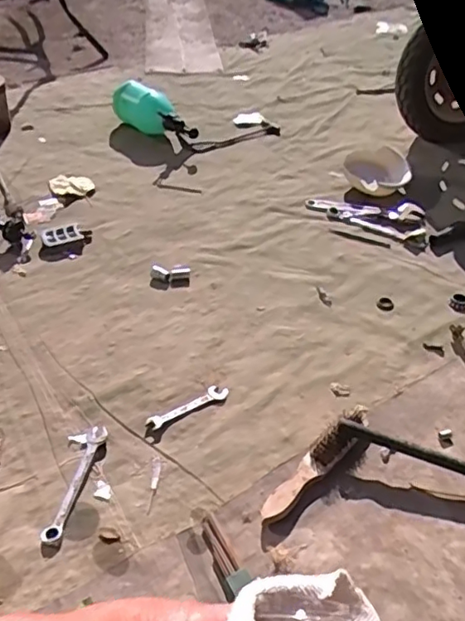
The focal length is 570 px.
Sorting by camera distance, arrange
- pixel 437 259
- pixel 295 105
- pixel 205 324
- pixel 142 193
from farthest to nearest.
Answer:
1. pixel 295 105
2. pixel 142 193
3. pixel 437 259
4. pixel 205 324

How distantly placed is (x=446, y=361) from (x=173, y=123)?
3.052ft

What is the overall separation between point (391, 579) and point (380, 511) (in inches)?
4.02

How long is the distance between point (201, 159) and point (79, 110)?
448mm

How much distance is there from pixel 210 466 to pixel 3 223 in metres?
0.783

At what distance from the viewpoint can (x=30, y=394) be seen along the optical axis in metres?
1.010

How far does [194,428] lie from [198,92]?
121.7cm

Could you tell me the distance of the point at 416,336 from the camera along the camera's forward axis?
110.6 centimetres

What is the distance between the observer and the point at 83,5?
7.286ft

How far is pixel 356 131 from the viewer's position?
5.520 feet

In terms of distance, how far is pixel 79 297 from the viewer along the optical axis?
46.94 inches

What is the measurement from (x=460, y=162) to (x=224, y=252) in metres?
0.731

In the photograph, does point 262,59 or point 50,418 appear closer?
point 50,418

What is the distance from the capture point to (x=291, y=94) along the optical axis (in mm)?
1820

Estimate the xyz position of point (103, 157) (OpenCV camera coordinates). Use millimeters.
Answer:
(-350, -415, 1569)

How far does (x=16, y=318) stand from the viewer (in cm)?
114.2

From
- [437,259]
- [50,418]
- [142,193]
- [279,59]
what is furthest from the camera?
[279,59]

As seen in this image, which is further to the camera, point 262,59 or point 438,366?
point 262,59

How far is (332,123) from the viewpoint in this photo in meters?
1.710

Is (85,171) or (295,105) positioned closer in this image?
(85,171)

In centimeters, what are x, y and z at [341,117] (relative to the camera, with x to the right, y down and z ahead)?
(32.4, -57.5, 174.1)

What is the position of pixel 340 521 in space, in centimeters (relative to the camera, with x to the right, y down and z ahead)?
(15.7, 30.6, 82.7)

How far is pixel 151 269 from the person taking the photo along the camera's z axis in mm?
1233
